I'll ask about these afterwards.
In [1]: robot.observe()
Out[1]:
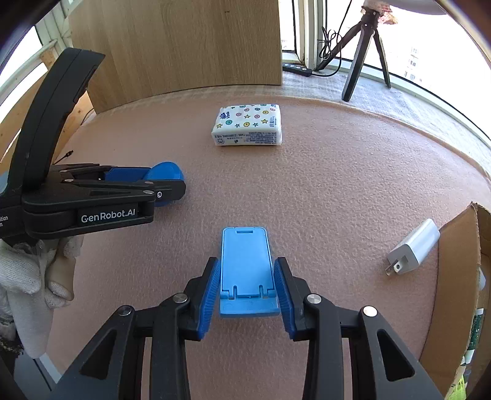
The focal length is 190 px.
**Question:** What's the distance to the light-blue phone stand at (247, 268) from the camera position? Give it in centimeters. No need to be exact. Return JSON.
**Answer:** {"result_cm": 12}

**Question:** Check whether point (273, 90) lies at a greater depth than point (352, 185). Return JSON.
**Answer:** {"result": true}

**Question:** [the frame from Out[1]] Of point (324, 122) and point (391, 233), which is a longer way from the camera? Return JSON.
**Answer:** {"result": "point (324, 122)"}

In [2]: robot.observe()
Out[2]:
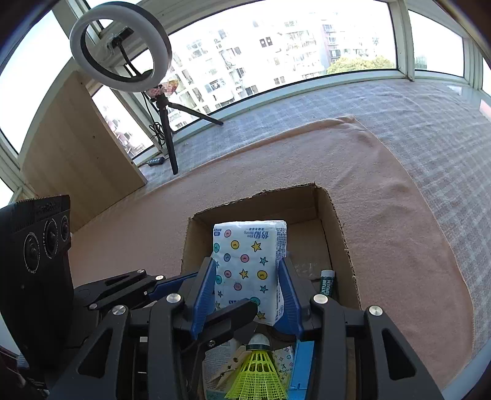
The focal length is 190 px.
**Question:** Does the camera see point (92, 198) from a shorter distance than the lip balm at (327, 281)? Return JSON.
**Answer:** {"result": false}

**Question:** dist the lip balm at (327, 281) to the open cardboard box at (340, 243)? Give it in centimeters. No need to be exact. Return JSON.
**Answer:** {"result_cm": 5}

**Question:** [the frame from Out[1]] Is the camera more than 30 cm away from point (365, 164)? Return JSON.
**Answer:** {"result": false}

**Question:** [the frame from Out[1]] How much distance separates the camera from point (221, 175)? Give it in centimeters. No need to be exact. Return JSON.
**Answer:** {"result_cm": 20}

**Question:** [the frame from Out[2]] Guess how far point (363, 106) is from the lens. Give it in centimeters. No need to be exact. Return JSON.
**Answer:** {"result_cm": 34}

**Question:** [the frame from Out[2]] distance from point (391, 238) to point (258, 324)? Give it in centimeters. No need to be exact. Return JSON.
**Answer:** {"result_cm": 19}

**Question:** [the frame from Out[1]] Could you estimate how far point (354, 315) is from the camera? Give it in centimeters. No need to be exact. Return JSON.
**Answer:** {"result_cm": 7}

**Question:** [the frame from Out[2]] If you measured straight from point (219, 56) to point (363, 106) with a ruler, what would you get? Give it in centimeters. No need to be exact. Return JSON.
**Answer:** {"result_cm": 40}

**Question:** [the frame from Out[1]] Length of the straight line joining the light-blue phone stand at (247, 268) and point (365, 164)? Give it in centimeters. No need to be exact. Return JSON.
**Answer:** {"result_cm": 17}

